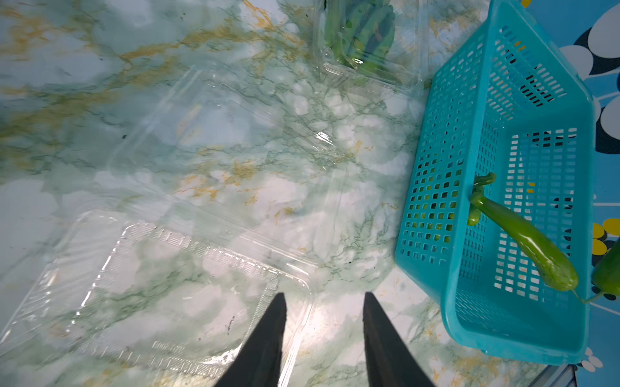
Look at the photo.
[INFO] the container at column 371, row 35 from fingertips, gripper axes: 6 cm right, 12 cm up, 23 cm forward
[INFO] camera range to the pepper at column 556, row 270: 16 cm
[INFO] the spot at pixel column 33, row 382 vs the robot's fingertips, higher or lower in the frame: lower
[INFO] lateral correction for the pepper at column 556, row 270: right
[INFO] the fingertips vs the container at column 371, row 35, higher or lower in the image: lower
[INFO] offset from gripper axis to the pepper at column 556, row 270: 17 cm right, 4 cm down
